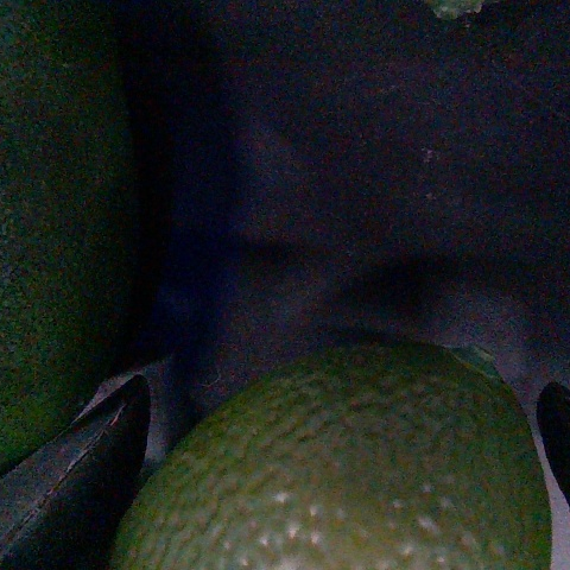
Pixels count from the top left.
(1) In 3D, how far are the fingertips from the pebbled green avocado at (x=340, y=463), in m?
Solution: approx. 0.041 m
